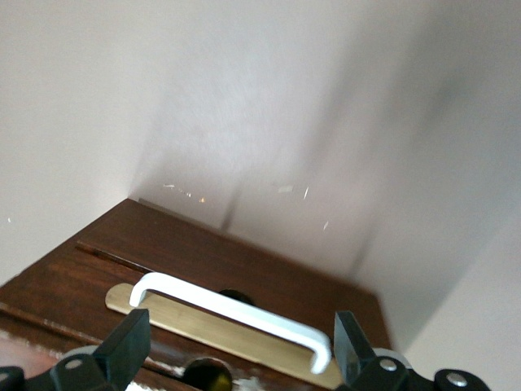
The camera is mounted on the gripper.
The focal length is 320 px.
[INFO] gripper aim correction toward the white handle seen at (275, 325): 0.020 m to the right and 0.041 m down.
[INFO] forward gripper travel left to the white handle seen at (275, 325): 0.072 m.
